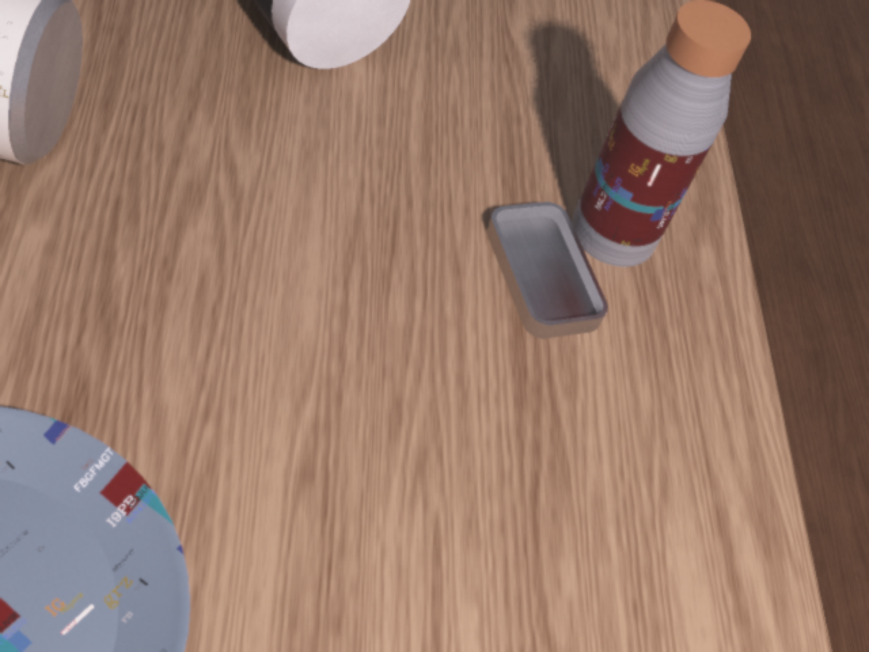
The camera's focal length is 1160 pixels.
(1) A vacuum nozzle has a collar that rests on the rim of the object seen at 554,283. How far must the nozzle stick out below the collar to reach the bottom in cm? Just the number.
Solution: 0.8
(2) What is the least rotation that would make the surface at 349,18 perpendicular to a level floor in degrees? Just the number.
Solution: 0
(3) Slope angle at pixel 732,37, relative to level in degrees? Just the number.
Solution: 0
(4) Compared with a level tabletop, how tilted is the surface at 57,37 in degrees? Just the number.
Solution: 90
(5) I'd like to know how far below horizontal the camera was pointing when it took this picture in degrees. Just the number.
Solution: 53
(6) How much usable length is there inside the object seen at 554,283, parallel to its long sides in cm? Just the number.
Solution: 6.3
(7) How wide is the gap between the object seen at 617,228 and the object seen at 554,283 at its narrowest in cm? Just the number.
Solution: 0.4
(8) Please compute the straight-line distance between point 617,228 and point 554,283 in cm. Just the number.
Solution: 3.7
